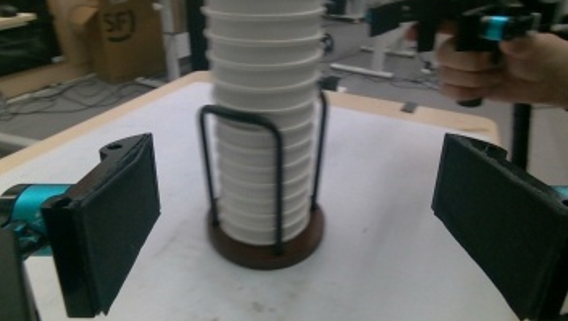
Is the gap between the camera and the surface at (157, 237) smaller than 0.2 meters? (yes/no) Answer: No.
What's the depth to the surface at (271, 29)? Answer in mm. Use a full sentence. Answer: Along the camera's viewing axis, the surface at (271, 29) is 204 millimeters out.
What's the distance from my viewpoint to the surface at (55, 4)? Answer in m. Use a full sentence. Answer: The surface at (55, 4) lies at roughly 2.291 meters from the camera.
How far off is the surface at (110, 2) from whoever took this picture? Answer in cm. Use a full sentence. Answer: Along the camera's viewing axis, the surface at (110, 2) is 224.4 centimeters out.
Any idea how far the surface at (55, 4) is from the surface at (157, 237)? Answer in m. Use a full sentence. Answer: The segment joining the surface at (55, 4) and the surface at (157, 237) has a length of 2.725 meters.
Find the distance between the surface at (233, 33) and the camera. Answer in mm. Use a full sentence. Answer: From the viewpoint of this photo, the surface at (233, 33) is 208 millimeters away.
